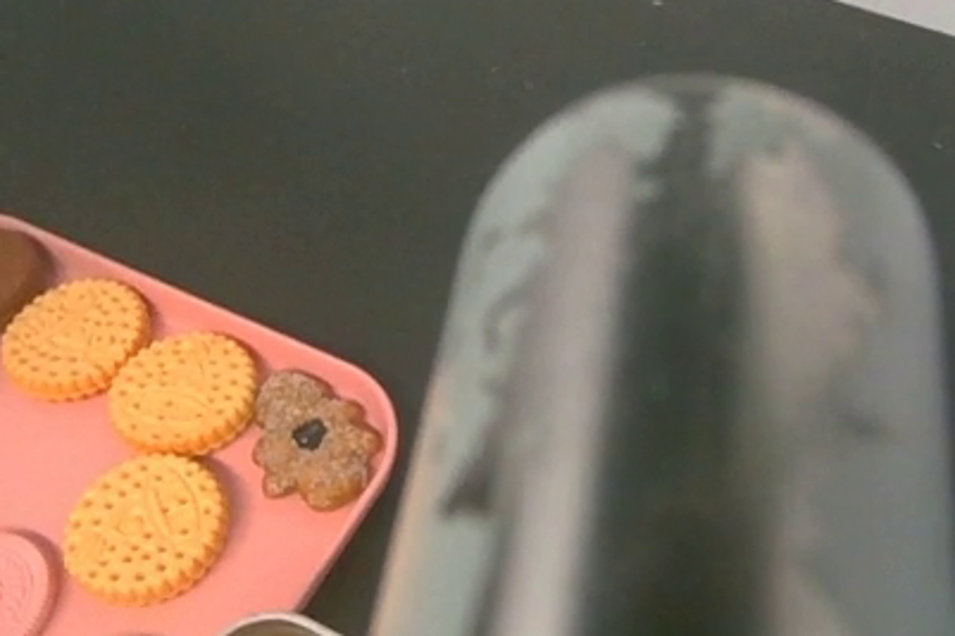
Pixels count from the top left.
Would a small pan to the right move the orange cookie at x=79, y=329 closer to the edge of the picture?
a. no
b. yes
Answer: b.
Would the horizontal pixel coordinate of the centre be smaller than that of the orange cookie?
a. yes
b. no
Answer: b.
